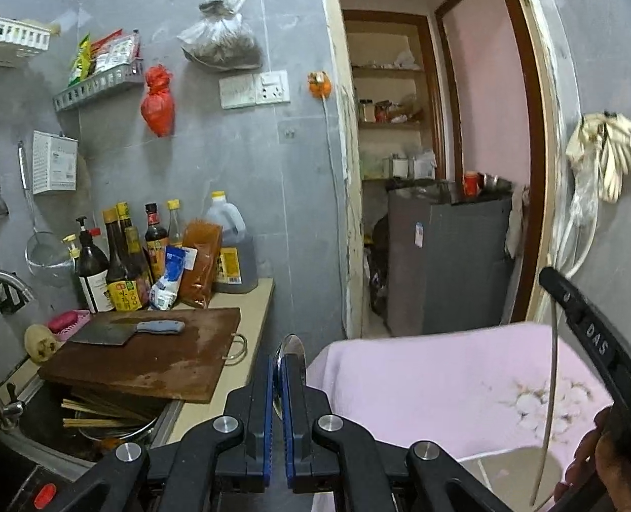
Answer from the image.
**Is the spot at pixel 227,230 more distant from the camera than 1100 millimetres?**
no

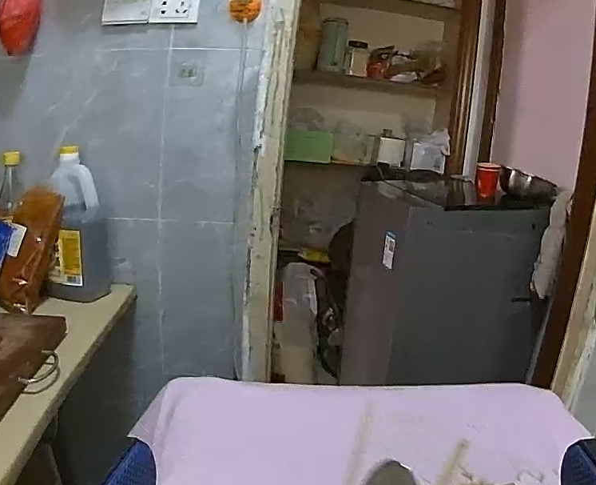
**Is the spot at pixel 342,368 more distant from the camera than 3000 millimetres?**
no

